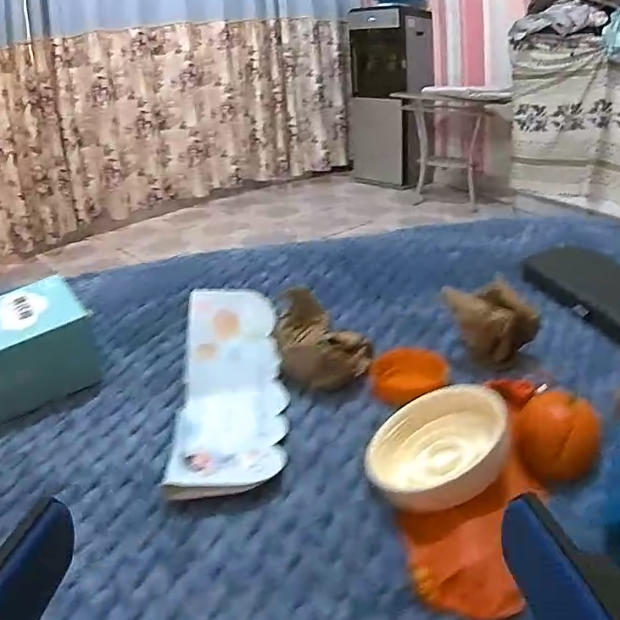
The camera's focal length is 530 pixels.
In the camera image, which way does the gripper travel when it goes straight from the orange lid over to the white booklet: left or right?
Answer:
left
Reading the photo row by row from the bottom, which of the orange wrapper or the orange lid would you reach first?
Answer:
the orange wrapper
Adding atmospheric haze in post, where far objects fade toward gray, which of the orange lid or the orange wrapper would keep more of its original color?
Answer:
the orange wrapper
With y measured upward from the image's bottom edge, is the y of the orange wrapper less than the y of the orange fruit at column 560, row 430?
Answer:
yes
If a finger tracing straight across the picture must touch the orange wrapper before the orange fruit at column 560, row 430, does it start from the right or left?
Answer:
left
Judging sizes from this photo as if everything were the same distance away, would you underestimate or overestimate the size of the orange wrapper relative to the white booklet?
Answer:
overestimate
